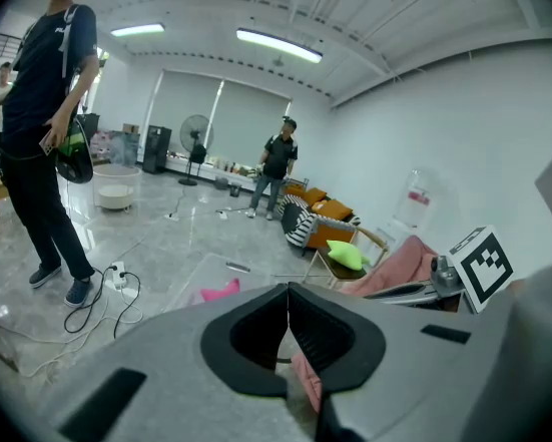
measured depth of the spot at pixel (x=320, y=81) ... 2.36 m
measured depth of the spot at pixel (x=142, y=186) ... 2.09 m
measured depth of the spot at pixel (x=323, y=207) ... 2.26 m
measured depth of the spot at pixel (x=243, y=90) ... 2.86 m
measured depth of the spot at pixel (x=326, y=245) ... 1.75 m
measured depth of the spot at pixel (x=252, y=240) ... 1.84 m
